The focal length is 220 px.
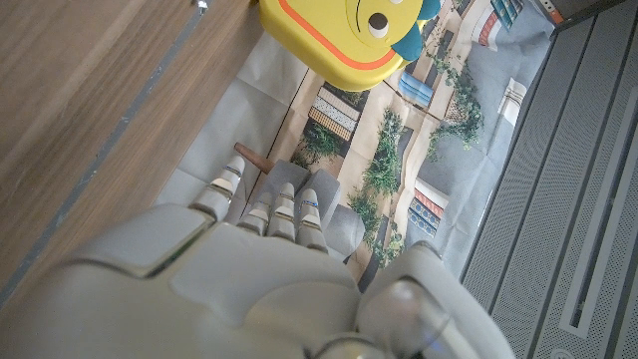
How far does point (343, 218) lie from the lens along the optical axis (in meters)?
0.583

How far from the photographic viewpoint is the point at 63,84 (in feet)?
0.532

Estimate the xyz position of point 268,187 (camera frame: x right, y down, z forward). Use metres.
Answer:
(-0.134, 0.002, 0.569)

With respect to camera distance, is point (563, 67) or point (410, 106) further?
point (563, 67)

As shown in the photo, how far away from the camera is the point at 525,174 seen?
53.10 inches

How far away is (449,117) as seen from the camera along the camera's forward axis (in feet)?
2.465

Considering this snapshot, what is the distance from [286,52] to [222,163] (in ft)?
0.984

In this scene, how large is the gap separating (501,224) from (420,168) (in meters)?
0.967

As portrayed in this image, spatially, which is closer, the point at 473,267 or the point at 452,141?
the point at 452,141

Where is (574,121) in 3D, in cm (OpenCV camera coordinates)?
(151.8, -36.4, 132.7)

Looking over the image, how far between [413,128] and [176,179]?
68.9 centimetres

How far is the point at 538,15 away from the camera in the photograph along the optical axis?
905 mm

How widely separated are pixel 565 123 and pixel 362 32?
1696 millimetres

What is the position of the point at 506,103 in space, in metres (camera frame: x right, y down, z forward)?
(0.665, -0.277, 0.793)

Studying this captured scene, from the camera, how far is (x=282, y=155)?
566 millimetres

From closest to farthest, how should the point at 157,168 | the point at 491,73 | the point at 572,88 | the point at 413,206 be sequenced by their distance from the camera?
the point at 157,168, the point at 413,206, the point at 491,73, the point at 572,88

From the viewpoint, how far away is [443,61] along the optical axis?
0.768 m

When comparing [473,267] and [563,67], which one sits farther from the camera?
[563,67]

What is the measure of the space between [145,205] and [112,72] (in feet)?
1.054

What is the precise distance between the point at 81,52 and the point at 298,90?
446mm

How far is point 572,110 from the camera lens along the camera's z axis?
1.365 m

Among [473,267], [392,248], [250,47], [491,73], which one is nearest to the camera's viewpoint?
[250,47]

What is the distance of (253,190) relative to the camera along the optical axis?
22.58 inches
